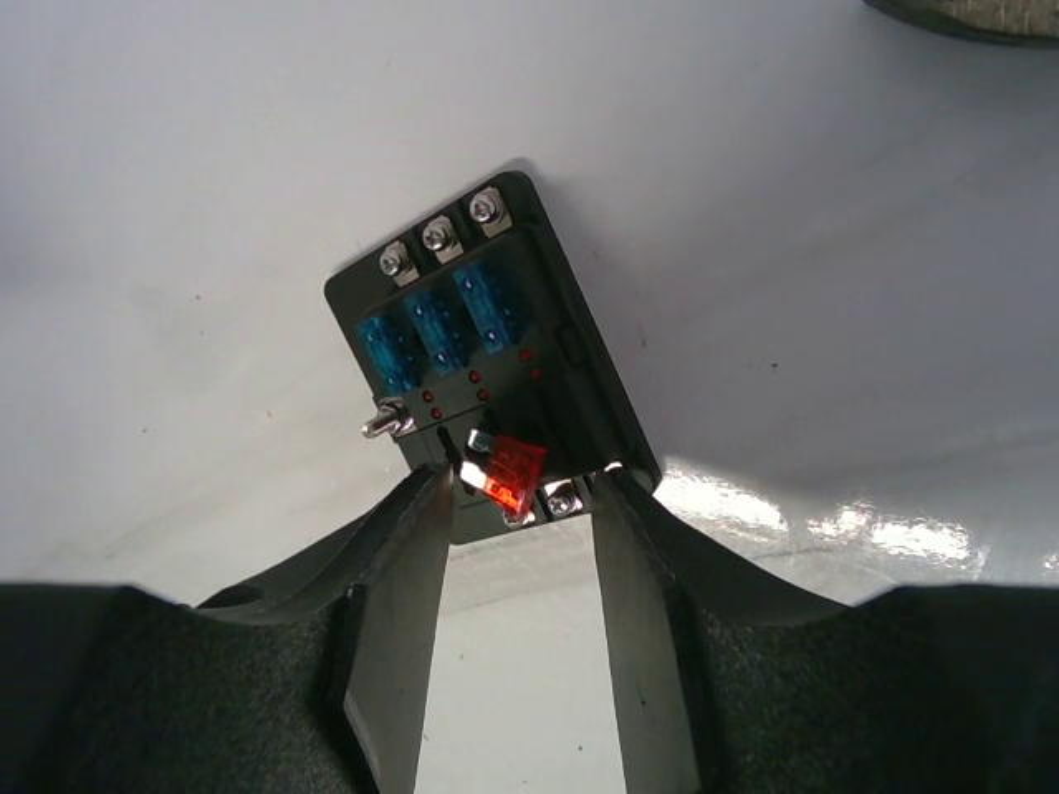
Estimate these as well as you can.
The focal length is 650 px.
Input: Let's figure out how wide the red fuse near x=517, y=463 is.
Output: About 12 mm, judging by the image.
